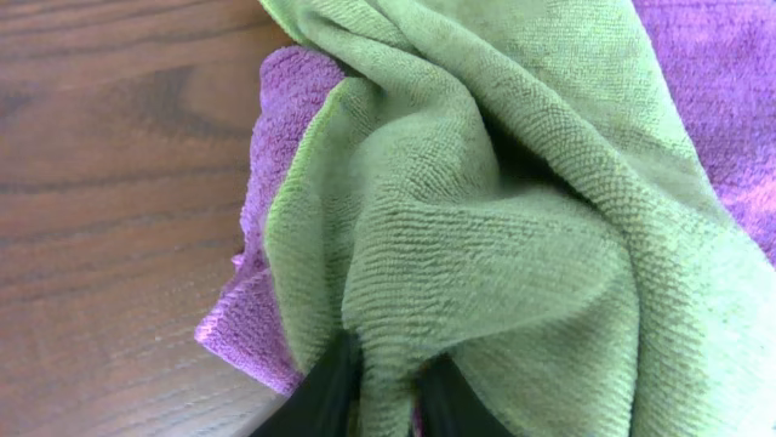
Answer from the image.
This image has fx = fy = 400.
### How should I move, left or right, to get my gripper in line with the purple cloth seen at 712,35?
Right.

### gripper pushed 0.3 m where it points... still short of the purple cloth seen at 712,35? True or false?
False.

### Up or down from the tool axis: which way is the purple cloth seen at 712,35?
Up.

